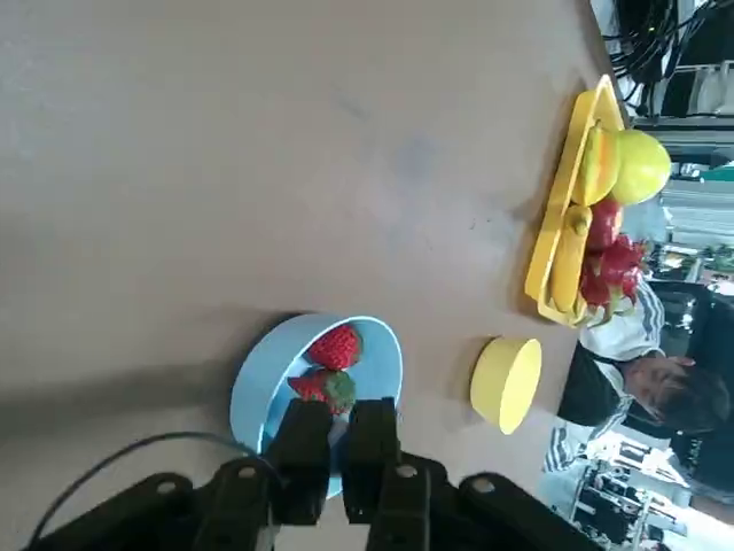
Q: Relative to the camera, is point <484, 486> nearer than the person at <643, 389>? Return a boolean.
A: true
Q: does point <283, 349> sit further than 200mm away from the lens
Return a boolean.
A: true
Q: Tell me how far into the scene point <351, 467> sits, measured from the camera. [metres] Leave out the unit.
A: 0.112
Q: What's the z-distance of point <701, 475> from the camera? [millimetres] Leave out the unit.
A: 1914
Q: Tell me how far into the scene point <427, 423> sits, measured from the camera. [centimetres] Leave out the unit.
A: 46.5
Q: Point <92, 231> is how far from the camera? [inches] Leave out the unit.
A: 7.4
